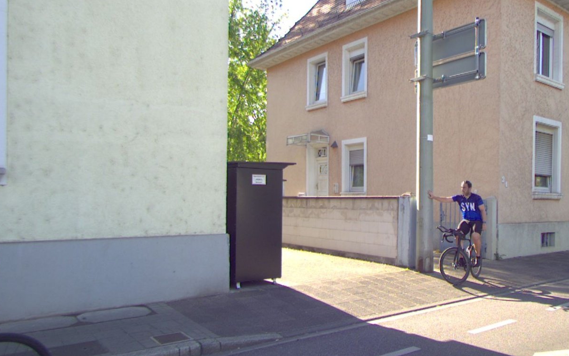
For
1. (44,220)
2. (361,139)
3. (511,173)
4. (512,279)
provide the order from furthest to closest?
1. (361,139)
2. (511,173)
3. (512,279)
4. (44,220)

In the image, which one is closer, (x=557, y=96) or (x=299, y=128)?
(x=557, y=96)

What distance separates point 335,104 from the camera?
56.7ft

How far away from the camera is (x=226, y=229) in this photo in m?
7.36

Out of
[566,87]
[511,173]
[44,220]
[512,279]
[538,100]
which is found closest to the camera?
[44,220]

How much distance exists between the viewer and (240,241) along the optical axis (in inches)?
294

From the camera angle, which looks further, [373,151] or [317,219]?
[373,151]

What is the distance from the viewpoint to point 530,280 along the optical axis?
8.75 metres

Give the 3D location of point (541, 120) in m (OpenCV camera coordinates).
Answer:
(7.45, -1.62, 12.92)

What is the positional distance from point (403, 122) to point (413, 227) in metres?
5.57

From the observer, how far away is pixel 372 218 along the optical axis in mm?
10589

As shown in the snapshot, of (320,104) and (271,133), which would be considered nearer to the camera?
(320,104)

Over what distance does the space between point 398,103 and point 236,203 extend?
8.69m

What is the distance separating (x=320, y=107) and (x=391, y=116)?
12.5ft

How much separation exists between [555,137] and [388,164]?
5173mm

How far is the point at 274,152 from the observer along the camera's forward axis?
20.8m

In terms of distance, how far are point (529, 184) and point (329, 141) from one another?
7.44 metres

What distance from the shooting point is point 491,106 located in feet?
38.9

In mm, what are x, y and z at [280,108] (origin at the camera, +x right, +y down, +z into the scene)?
(-113, -2871, 20490)

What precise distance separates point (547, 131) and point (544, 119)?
0.67 m

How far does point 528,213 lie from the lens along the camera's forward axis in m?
12.3

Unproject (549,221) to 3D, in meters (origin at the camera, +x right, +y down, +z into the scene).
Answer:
(7.69, 1.19, 12.75)

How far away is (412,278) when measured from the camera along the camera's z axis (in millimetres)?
8406
